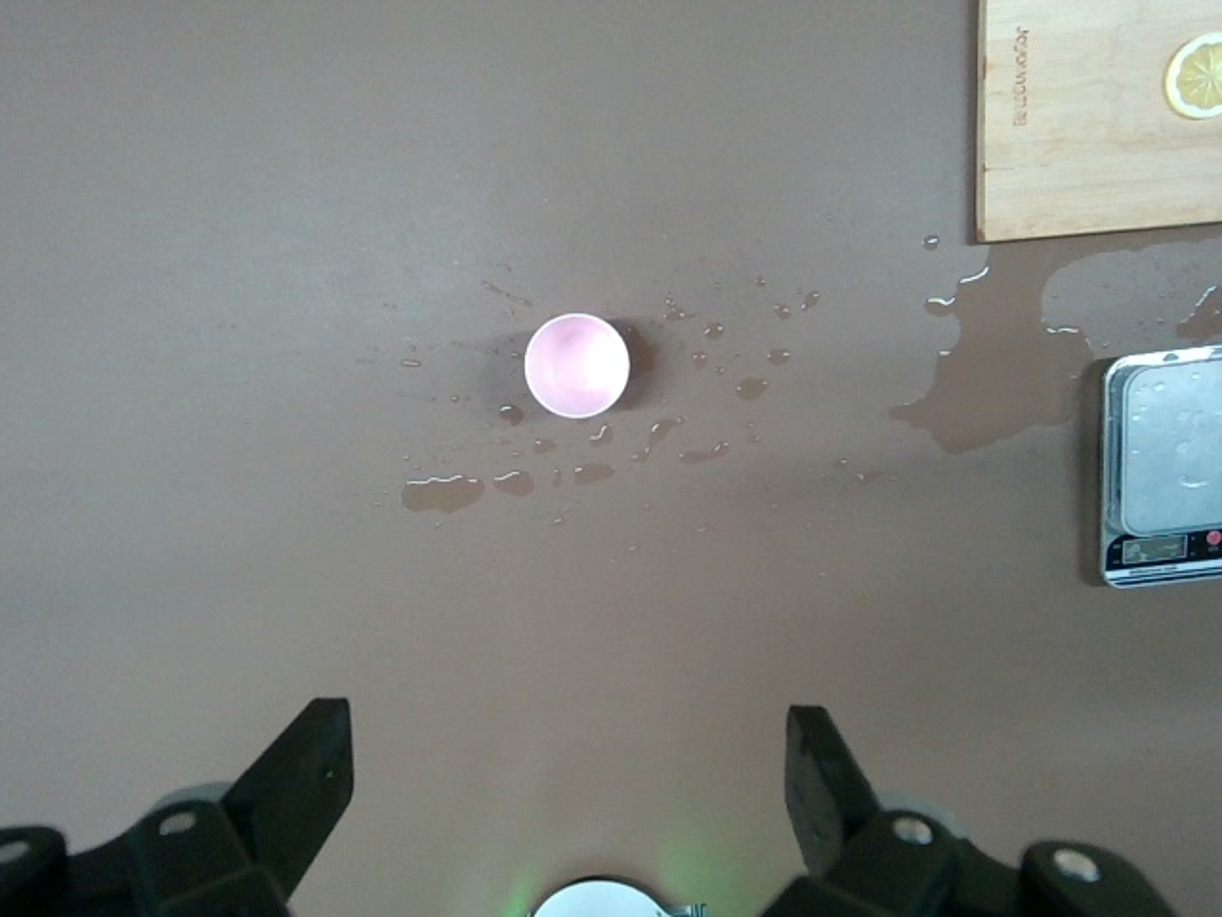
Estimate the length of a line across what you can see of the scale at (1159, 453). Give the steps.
Physical size ~ 20.2 cm
Edges: (1160, 352), (1160, 583)
Size in pixels = 583 - 352 = 231 px
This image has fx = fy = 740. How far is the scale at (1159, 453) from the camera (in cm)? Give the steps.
Depth = focal length * physical size / size in pixels = 740 * 20.2 / 231 = 64.7 cm
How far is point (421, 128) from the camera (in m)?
0.586
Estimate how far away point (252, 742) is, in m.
0.705
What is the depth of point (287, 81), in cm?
57.9
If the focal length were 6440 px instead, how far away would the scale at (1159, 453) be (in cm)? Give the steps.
Depth = focal length * physical size / size in pixels = 6440 * 20.2 / 231 = 563.2 cm
